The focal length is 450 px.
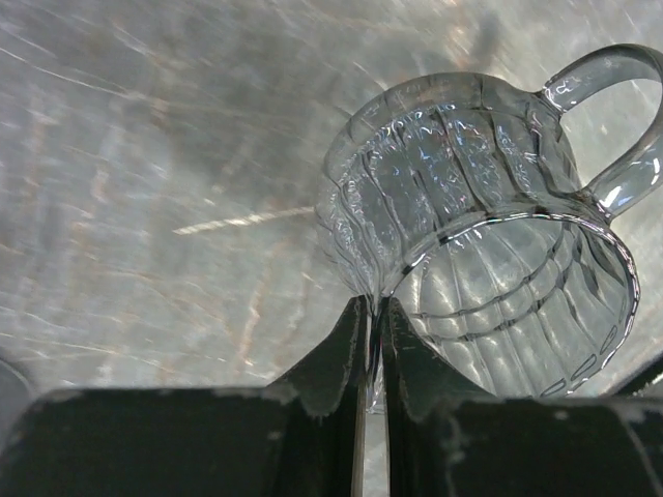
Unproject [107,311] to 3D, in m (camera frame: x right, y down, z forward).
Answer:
(-0.101, 0.029, 0.215)

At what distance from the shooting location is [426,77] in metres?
0.179

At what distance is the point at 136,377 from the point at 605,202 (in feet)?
0.749

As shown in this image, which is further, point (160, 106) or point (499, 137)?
point (160, 106)

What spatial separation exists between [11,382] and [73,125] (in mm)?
135

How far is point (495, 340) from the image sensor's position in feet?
0.515

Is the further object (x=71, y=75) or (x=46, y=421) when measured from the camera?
(x=71, y=75)

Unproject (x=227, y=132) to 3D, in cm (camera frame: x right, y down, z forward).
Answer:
(-4.0, -4.5, 17.9)

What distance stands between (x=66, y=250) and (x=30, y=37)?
0.265ft

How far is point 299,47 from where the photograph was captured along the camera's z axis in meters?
0.167

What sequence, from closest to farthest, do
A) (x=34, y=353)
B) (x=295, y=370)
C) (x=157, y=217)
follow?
(x=295, y=370) → (x=157, y=217) → (x=34, y=353)

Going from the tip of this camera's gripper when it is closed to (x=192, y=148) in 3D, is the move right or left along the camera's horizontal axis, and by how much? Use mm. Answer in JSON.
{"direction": "left", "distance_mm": 69}

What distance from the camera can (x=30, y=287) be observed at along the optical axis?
0.202 metres

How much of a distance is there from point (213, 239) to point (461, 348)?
11.5 cm

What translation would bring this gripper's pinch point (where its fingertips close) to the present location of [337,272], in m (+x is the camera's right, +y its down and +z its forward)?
(-0.012, -0.007, 0.077)

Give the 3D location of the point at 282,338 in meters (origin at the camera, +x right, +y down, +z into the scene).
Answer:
(-0.025, 0.048, 0.243)

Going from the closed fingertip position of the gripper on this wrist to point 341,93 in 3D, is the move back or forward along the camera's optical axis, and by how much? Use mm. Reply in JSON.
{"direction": "forward", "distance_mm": 29}

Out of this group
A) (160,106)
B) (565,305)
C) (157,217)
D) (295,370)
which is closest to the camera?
(295,370)

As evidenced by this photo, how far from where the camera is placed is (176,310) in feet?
0.725

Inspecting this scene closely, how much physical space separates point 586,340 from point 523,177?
64 mm

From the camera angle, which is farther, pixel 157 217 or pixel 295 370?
pixel 157 217

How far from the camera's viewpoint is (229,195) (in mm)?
194

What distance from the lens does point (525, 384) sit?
0.494ft

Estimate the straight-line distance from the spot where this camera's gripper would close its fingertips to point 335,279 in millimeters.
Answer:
80

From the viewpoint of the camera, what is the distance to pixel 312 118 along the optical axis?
18.2cm

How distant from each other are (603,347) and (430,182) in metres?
0.080

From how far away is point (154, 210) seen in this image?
0.192 m
